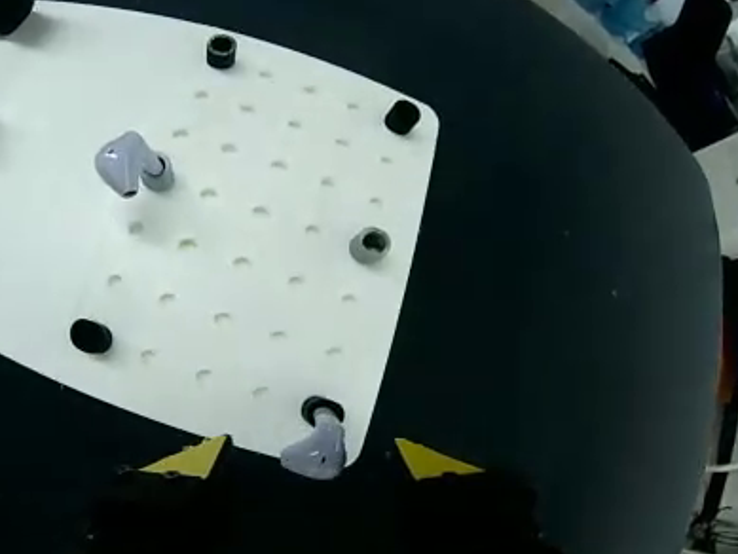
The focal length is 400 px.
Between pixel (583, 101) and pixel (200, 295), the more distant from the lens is pixel (583, 101).
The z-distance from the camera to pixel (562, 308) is 19.1 centimetres.
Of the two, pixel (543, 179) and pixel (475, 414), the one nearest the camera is pixel (475, 414).
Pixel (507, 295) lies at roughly 17.8 centimetres from the camera.
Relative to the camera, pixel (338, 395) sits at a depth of 13.6 centimetres.
